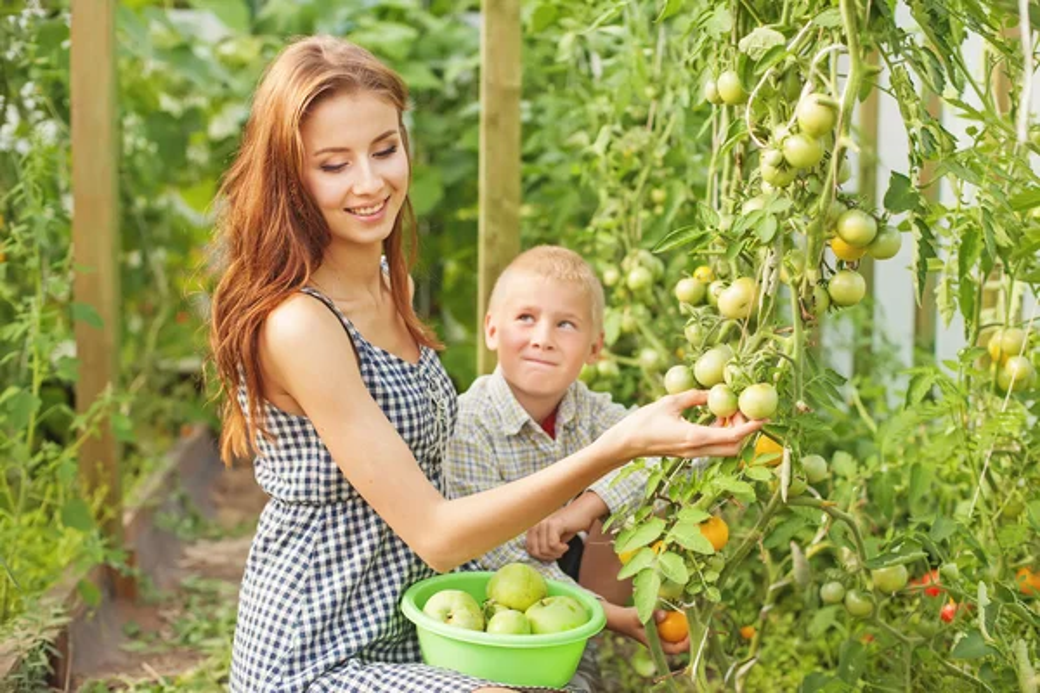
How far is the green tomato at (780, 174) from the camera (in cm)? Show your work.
Endpoints: (759, 172), (796, 176)
True size ~ 4.5 cm
Apparent size = sqrt((796 - 759)**2 + (176 - 172)**2) = 37 px
Focal length ~ 1230 px
Depth = focal length * true size / apparent size = 1230 * 4.5 / 37 = 149.6 cm
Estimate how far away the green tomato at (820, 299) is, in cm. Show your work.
Endpoints: (818, 284), (820, 316)
True size ~ 4.2 cm
Apparent size = sqrt((820 - 818)**2 + (316 - 284)**2) = 32 px
Depth = focal length * true size / apparent size = 1230 * 4.2 / 32 = 161.4 cm
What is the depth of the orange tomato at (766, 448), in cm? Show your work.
Endpoints: (766, 434), (766, 465)
True size ~ 4.3 cm
Apparent size = 465 - 434 = 31 px
Depth = focal length * true size / apparent size = 1230 * 4.3 / 31 = 170.6 cm
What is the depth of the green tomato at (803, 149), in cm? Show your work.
Endpoints: (782, 151), (823, 151)
True size ~ 4.9 cm
Apparent size = 823 - 782 = 41 px
Depth = focal length * true size / apparent size = 1230 * 4.9 / 41 = 147.0 cm
